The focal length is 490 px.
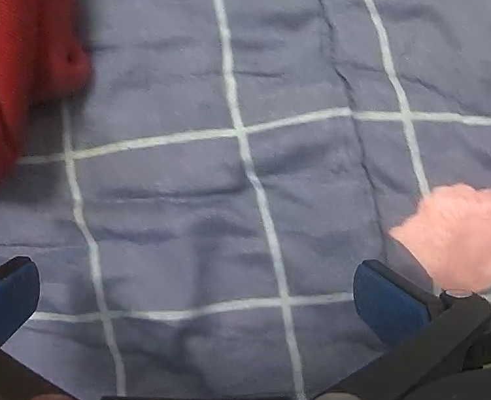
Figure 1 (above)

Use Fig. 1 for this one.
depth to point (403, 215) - 17 cm
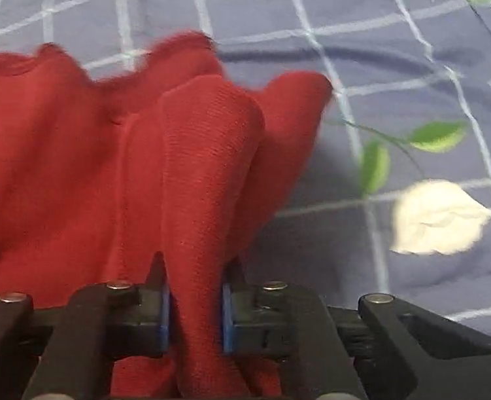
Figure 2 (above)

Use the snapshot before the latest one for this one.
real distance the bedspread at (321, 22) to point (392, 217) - 8 cm
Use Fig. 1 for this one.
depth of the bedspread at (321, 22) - 18 cm
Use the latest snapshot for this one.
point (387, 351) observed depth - 8 cm
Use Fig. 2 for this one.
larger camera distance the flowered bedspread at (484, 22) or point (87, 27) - point (87, 27)
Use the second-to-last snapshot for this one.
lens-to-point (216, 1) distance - 18 cm
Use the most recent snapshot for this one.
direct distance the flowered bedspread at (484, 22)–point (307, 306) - 26 cm
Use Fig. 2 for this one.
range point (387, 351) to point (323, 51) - 25 cm
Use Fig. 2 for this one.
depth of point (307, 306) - 9 cm
